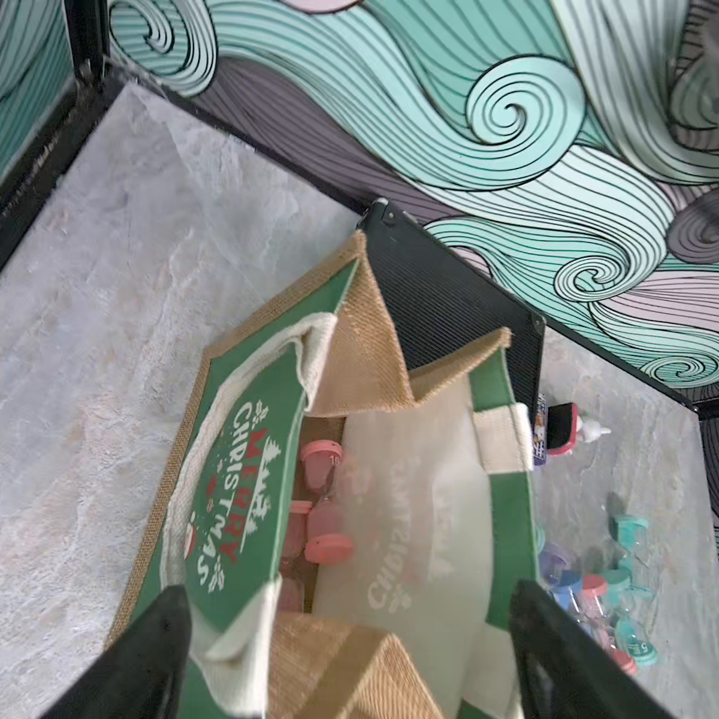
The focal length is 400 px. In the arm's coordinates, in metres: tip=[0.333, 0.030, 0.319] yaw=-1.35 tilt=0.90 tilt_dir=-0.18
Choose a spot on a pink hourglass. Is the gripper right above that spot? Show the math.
Pink hourglass: at (326, 523)
Where the gripper would land: (268, 565)
Gap right in the image ≈ 0.105 m
Gap up in the image ≈ 0.012 m
Image right, in the arm's axes = (cos(yaw), sin(yaw)) = (cos(-1.35), sin(-1.35)) = (0.219, -0.976)
Image up, in the arm's axes = (-sin(yaw), cos(yaw)) = (0.976, 0.219)
Move = gap right × image right + gap up × image up = 0.105 × (0.219, -0.976) + 0.012 × (0.976, 0.219) = (0.035, -0.100) m
Goal = tip + move = (0.333, 0.030) + (0.035, -0.100) = (0.368, -0.070) m
Distance to move = √(0.035² + (-0.100)²) = 0.106 m
Lined up (within 0.02 m)? 0.106 ≥ 0.02, so no
